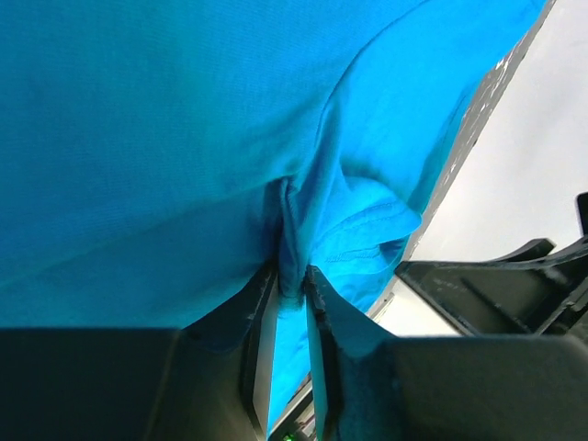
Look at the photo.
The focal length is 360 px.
1. distance camera the blue cloth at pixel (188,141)
No need to be exact.
Close to 76 mm.
2. Could you tell me how far to the left or right the blue cloth is from the fingers? No need to be exact.
Around 21 mm left.
